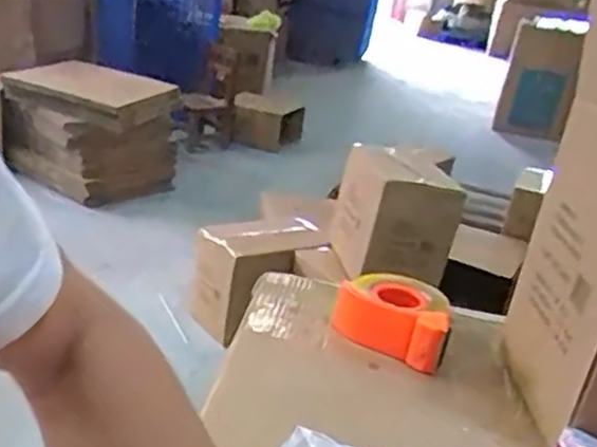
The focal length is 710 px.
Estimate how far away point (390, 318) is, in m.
0.845
